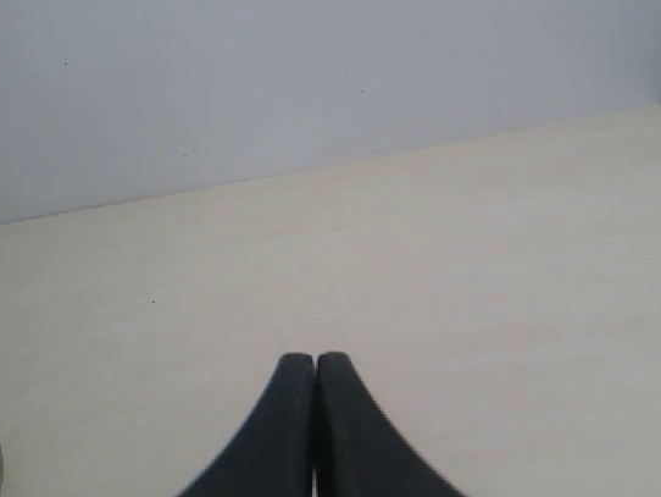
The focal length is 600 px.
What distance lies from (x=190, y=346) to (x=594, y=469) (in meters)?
0.28

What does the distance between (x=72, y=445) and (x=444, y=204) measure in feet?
1.19

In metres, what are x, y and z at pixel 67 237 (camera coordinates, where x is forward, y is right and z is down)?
(0.629, -0.277, -0.012)

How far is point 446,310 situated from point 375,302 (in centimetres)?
5.4

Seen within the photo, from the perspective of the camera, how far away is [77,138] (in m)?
0.63

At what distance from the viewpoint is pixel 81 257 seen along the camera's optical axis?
589mm

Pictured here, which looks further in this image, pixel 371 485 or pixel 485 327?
pixel 485 327

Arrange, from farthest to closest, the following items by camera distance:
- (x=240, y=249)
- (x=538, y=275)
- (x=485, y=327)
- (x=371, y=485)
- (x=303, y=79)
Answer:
1. (x=303, y=79)
2. (x=240, y=249)
3. (x=538, y=275)
4. (x=485, y=327)
5. (x=371, y=485)

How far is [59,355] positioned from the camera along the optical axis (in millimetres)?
462

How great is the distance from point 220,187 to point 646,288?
17.12 inches

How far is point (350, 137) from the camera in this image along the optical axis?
65.4 centimetres

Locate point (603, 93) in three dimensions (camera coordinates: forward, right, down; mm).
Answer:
(646, 287, -164)

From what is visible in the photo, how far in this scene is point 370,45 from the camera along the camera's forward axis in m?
0.60

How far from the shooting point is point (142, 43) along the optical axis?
1.903 ft

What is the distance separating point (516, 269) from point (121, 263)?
356mm

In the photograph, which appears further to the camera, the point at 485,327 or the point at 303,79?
the point at 303,79

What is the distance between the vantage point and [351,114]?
2.095 feet

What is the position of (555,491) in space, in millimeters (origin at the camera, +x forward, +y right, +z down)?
(306, 110, 119)

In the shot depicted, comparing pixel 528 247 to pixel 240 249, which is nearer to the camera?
pixel 528 247

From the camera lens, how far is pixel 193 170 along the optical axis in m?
0.67

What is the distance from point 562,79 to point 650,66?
0.09m

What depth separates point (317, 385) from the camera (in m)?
0.10

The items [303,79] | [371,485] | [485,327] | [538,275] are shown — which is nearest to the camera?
[371,485]
